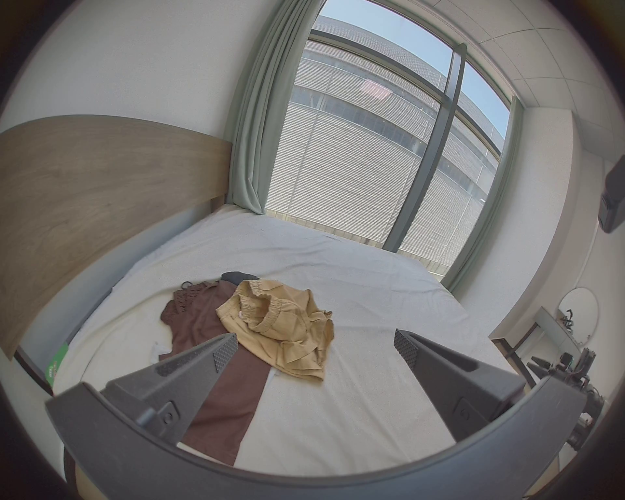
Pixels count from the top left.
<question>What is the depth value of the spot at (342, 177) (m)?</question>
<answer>1.359</answer>
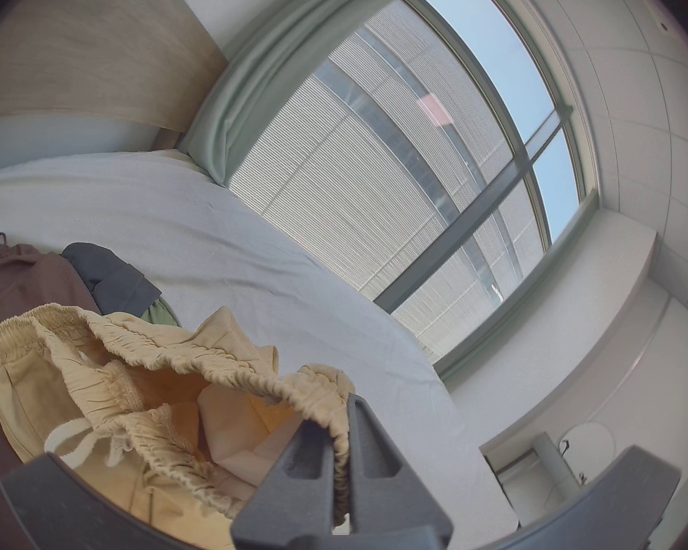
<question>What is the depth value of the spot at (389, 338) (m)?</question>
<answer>1.059</answer>
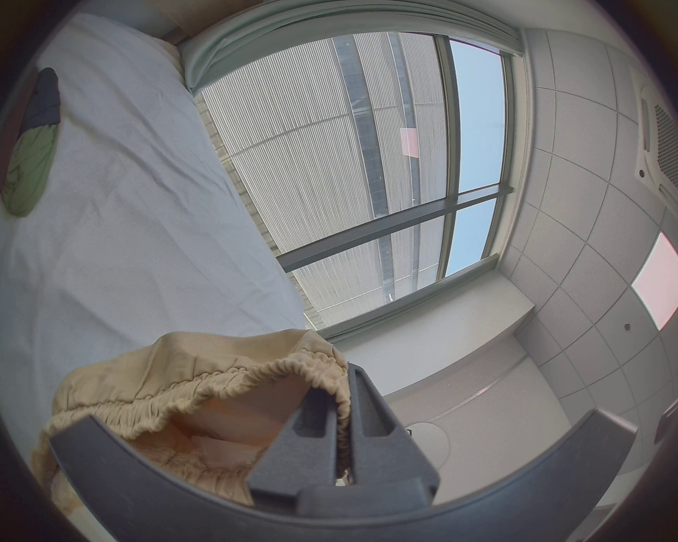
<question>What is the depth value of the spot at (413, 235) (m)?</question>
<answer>1.614</answer>
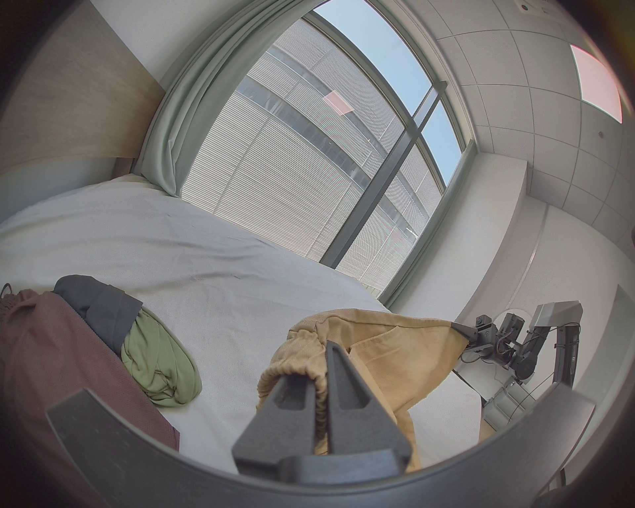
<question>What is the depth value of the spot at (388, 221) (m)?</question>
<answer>1.666</answer>
